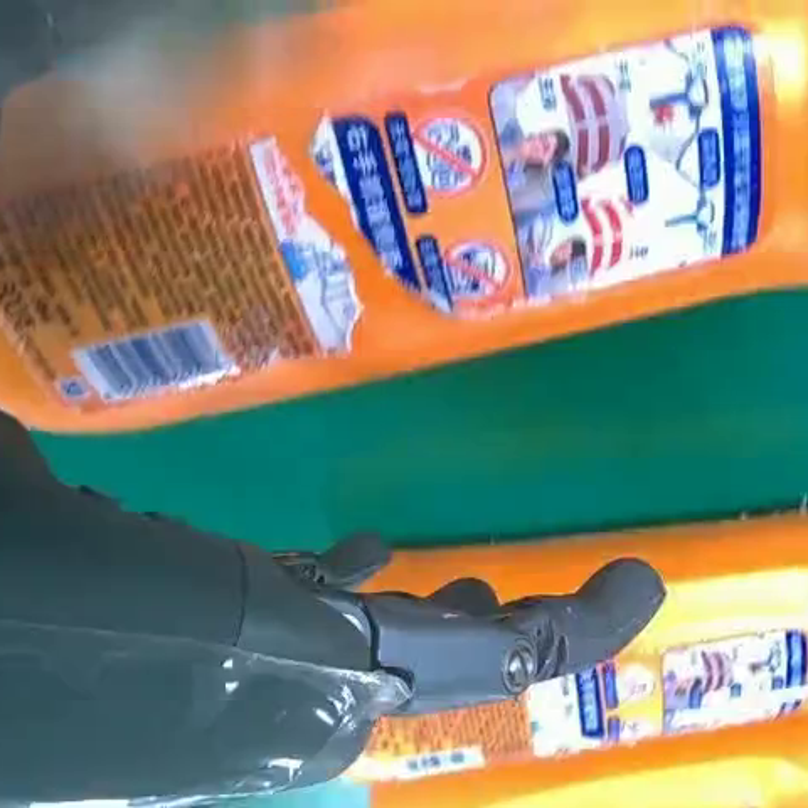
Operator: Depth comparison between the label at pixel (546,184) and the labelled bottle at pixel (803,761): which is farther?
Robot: labelled bottle
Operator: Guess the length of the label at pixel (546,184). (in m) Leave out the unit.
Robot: 0.080
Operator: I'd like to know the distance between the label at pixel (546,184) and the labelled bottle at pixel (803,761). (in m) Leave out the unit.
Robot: 0.290
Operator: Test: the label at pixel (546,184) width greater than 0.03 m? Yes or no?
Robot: Yes
